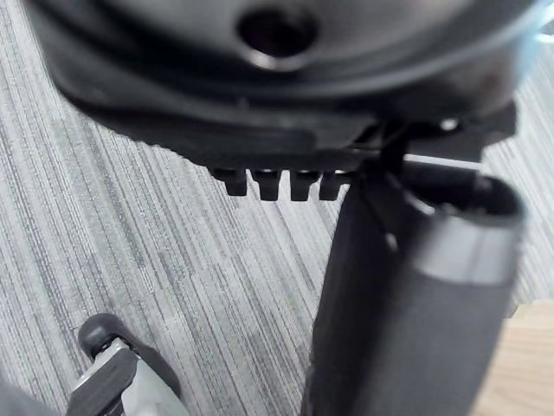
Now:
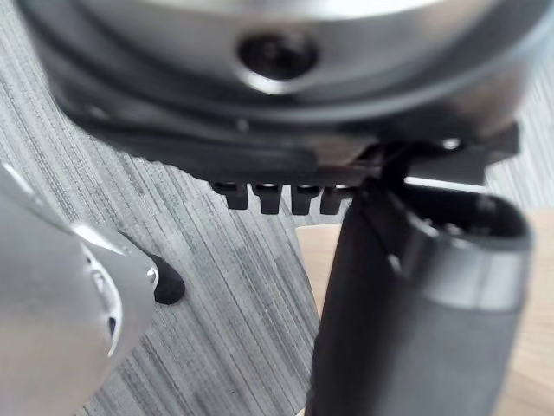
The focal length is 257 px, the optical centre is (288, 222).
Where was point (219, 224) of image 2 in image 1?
[230, 302]
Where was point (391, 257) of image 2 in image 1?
on the gripper
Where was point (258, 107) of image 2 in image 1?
moved
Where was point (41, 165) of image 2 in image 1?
[29, 230]
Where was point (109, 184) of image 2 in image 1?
[105, 253]
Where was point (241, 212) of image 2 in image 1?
[258, 288]
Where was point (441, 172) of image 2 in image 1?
moved
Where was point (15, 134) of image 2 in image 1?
[5, 194]
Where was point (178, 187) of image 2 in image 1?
[186, 256]
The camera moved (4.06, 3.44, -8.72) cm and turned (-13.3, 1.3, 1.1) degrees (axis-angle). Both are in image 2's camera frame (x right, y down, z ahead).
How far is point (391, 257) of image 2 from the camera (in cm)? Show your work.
Match in image 1: it moves with the camera, so can't triangulate
Depth by eye ≈ 5.2 cm
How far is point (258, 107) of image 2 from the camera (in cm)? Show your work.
Match in image 1: it moved, so can't triangulate
Depth by eye ≈ 4.6 cm
